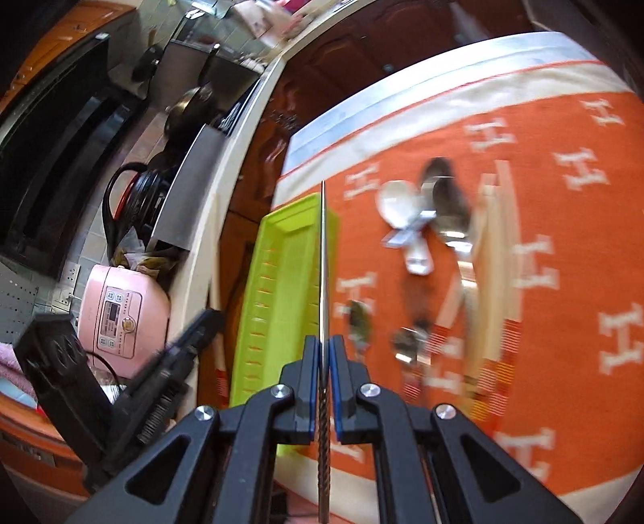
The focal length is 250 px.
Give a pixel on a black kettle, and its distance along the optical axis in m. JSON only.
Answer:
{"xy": [141, 190], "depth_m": 0.483}

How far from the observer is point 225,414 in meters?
0.070

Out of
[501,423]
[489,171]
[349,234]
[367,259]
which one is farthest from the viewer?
[349,234]

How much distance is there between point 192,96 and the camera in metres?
0.558

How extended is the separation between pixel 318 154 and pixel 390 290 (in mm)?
284

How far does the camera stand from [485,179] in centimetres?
18.1

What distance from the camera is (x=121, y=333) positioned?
1.089 ft

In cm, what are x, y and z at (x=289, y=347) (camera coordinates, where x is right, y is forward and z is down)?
(-4.2, 30.0, 8.8)

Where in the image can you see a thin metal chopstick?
(323, 258)

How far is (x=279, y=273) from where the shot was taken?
0.353m

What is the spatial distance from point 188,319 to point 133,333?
0.130 metres

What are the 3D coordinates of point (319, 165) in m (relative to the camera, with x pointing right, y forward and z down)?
(-0.006, 0.376, -0.184)

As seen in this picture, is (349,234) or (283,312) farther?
(283,312)

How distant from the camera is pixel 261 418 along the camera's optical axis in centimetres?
6.4

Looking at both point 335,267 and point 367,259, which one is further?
point 335,267

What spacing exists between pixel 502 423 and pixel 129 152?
1314 millimetres

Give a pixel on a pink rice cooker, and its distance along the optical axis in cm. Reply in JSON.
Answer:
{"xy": [121, 310], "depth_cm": 34.0}

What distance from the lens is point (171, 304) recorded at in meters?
0.463

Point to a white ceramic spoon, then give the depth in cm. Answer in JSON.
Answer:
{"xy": [397, 206], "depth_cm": 23.6}

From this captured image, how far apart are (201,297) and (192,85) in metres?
0.986

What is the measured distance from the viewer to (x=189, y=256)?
1.434 feet
